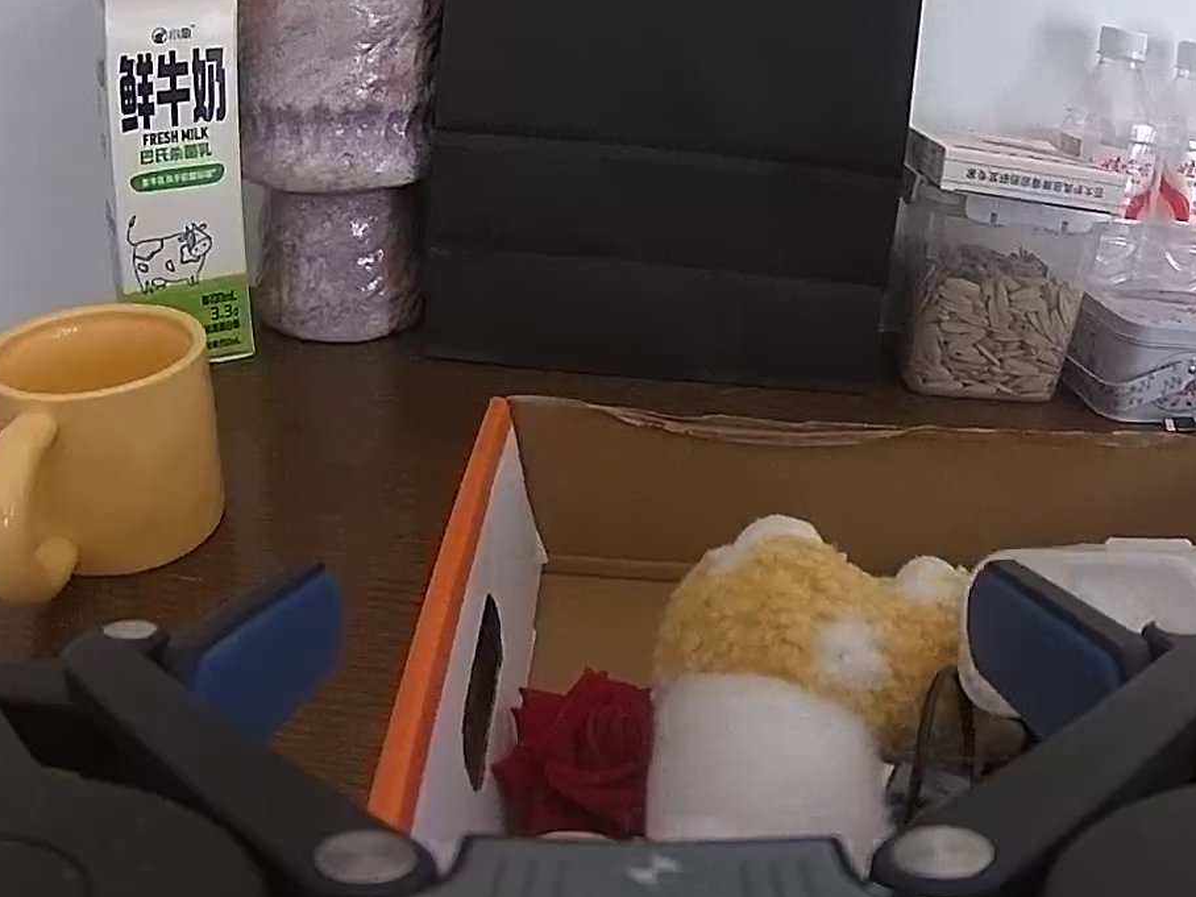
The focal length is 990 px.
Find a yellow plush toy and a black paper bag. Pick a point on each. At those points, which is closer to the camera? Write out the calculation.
Yellow plush toy: pixel (796, 596), depth ~ 22.7 cm
Black paper bag: pixel (684, 82), depth ~ 50.7 cm
Depths: 22.7 < 50.7
Closer to the camera: yellow plush toy
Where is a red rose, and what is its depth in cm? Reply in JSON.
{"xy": [585, 747], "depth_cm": 23.4}
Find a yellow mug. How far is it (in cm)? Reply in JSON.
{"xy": [91, 444], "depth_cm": 30.1}
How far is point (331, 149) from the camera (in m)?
0.51
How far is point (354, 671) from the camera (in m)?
0.30
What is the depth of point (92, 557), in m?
0.32
